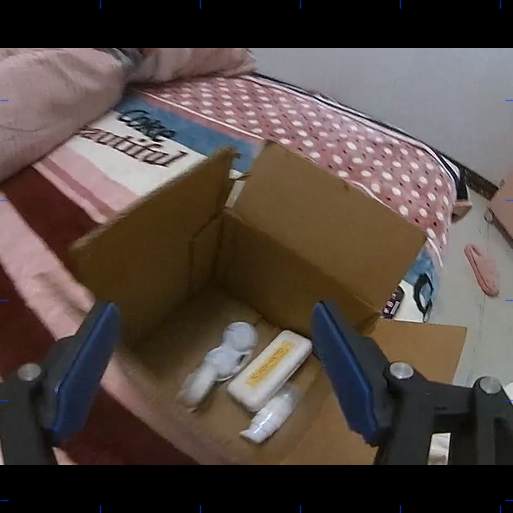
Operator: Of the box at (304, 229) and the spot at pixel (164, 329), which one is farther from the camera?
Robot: the spot at pixel (164, 329)
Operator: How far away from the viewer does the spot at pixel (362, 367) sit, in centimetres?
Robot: roughly 8 cm
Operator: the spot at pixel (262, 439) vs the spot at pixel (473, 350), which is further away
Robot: the spot at pixel (473, 350)
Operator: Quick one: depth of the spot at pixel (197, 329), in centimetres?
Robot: roughly 32 cm
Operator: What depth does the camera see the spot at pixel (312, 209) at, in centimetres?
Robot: roughly 25 cm
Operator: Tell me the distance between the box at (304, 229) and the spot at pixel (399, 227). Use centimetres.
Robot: roughly 7 cm
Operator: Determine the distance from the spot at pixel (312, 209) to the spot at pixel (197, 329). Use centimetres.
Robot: roughly 16 cm
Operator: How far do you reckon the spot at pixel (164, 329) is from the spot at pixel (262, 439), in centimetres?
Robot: roughly 14 cm
